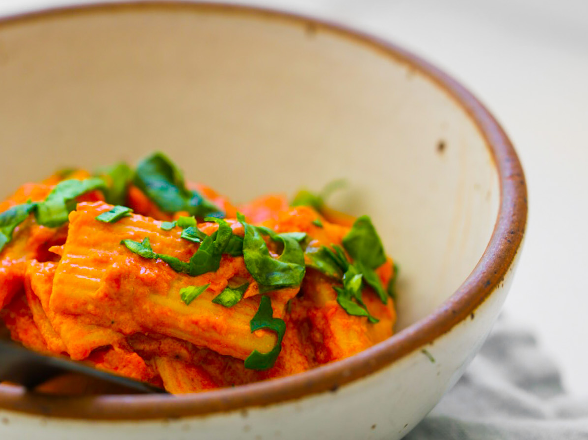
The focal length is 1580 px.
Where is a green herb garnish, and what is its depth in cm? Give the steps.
Location: (171, 188)
Edge pixels: (138, 165), (224, 217)
Span in the image = √((224 − 138)² + (217 − 165)²) = 100 px
Physical span ≈ 2.6 cm
Distance from the camera = focal length × physical span ÷ span in the image = 1580 × 2.6 ÷ 100 = 41.1 cm
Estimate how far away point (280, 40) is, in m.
0.463
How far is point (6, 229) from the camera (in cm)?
38.1
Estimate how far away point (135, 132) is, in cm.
47.9
